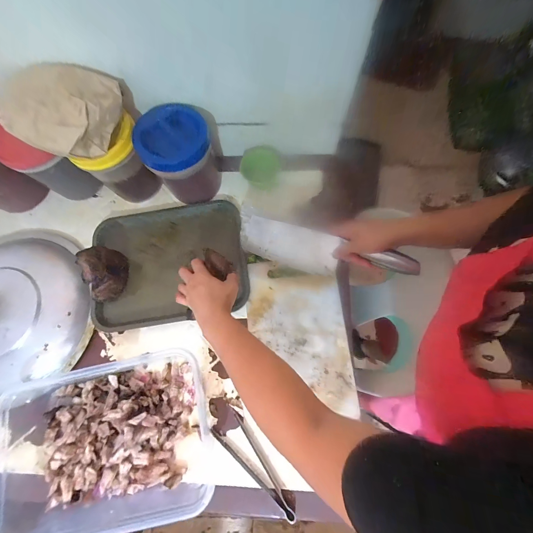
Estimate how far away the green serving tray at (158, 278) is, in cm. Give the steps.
Opposite edges: (91, 304), (249, 278)
Real size ~ 35.2 cm
Apparent size = sqrt((249 - 91)**2 + (304 - 278)**2) = 160 px
Focal length ~ 260 px
Depth = focal length * real size / apparent size = 260 * 35.2 / 160 = 57.2 cm
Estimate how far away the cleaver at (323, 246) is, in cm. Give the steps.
Opposite edges: (241, 228), (418, 274)
Real size ~ 33.6 cm
Apparent size = sqrt((418 - 241)**2 + (274 - 228)**2) = 183 px
Depth = focal length * real size / apparent size = 260 * 33.6 / 183 = 47.7 cm
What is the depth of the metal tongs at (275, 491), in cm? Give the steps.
Opposite edges: (208, 405), (295, 505)
Real size ~ 24.5 cm
Apparent size = sqrt((295 - 208)**2 + (505 - 405)**2) = 133 px
Depth = focal length * real size / apparent size = 260 * 24.5 / 133 = 47.9 cm
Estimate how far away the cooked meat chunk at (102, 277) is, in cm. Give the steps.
Opposite edges: (101, 246), (101, 302)
Real size ~ 11.7 cm
Apparent size = 302 - 246 = 56 px
Depth = focal length * real size / apparent size = 260 * 11.7 / 56 = 54.3 cm
